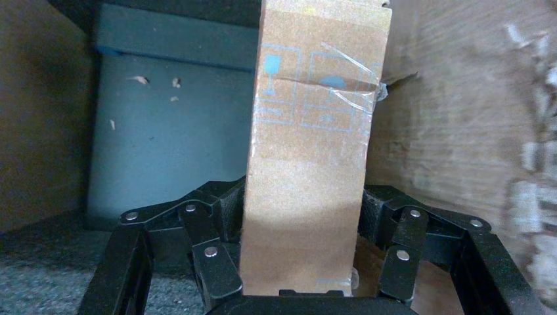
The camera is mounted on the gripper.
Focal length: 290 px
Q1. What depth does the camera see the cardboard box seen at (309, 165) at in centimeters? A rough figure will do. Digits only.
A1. 12

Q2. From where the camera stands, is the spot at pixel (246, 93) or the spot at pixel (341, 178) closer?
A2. spot at pixel (341, 178)

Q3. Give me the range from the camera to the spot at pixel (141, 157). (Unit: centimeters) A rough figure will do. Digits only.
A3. 29

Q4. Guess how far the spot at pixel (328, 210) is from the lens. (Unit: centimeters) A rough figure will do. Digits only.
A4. 12

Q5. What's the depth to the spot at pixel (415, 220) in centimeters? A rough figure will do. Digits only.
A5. 10

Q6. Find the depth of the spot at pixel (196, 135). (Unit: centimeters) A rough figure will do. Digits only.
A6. 29

